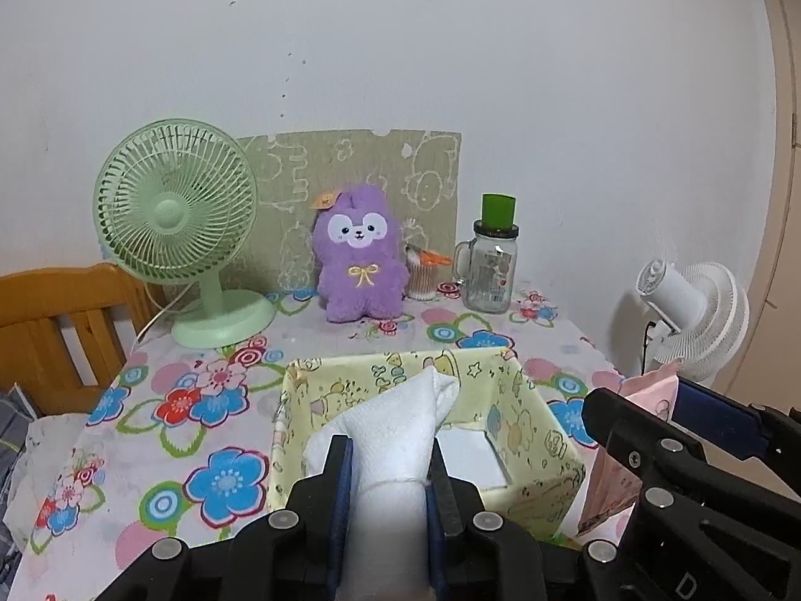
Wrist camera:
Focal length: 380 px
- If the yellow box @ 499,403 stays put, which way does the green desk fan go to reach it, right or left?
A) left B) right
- B
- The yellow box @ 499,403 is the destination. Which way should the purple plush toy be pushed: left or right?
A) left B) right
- B
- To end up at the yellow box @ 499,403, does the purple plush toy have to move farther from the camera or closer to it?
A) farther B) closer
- B
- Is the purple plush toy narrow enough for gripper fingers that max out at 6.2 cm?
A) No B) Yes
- A
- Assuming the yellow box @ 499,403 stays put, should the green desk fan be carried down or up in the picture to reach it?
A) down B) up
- A
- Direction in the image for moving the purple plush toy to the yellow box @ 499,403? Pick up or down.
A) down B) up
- A
